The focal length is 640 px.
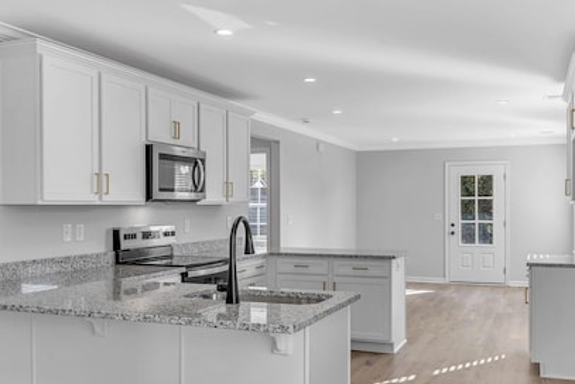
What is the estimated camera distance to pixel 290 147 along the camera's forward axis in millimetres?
7759

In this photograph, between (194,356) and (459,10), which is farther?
(459,10)

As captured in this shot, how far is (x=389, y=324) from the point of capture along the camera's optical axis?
5224 millimetres

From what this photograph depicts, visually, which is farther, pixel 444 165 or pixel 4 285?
pixel 444 165

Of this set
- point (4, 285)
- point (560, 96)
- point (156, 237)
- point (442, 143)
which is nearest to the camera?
point (4, 285)

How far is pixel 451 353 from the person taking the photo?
5399 millimetres

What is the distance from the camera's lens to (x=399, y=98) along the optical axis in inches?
240

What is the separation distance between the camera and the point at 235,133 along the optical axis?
5.73 metres

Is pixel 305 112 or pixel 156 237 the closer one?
pixel 156 237

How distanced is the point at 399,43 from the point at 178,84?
6.02 ft

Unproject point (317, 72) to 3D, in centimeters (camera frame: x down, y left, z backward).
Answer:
(-91, -23, -493)

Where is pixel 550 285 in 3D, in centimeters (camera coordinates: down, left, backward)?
(68, -189, -459)

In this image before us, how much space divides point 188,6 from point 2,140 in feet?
4.32

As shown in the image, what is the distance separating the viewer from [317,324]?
2.65 m

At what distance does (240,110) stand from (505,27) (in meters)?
2.67

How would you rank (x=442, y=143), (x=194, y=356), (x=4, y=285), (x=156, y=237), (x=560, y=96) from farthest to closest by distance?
(x=442, y=143) > (x=560, y=96) > (x=156, y=237) > (x=4, y=285) > (x=194, y=356)

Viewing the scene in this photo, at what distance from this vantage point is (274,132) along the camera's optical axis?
7303 millimetres

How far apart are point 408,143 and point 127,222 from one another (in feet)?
20.7

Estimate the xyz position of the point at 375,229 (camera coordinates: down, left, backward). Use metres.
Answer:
(0.62, -1.45, -10.58)

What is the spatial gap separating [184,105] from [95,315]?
268 centimetres

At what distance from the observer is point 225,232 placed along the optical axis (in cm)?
624

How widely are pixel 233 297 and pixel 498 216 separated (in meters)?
8.01

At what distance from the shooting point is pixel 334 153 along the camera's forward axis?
9.51m
